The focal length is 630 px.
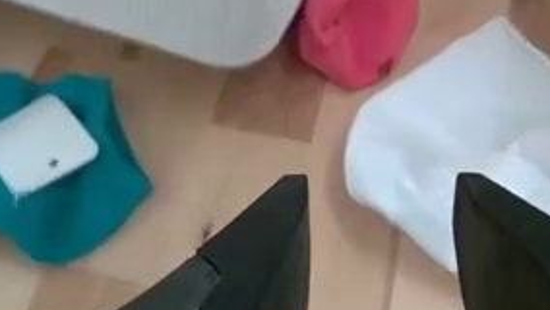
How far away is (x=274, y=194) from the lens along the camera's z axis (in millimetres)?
97

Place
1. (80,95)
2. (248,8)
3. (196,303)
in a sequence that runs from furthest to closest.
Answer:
(80,95), (248,8), (196,303)

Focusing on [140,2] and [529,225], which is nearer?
[529,225]

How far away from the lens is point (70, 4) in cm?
24.8

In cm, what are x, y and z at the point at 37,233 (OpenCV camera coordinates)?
(-8.7, 2.8, 24.2)

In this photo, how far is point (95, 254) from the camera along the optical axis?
0.839 feet

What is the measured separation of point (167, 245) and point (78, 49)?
111mm

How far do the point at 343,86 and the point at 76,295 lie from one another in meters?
0.145

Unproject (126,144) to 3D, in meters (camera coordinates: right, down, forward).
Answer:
(-0.062, -0.005, 0.271)

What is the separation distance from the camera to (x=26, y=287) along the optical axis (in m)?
0.249

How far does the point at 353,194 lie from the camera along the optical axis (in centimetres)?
24.7

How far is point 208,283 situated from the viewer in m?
0.070

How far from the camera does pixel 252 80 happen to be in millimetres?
298

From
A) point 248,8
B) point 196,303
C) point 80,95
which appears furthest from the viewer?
point 80,95

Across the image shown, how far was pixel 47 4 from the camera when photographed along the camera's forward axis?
0.254 metres

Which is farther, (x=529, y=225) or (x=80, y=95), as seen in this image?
(x=80, y=95)

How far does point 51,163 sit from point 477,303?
0.199 meters

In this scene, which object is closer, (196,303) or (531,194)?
(196,303)

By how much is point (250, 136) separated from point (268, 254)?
0.208m

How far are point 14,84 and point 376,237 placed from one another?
0.171 m

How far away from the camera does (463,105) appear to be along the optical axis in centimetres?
27.1

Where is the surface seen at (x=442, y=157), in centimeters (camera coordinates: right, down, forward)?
(6.6, 0.1, 24.4)

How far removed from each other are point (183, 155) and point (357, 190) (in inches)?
3.15
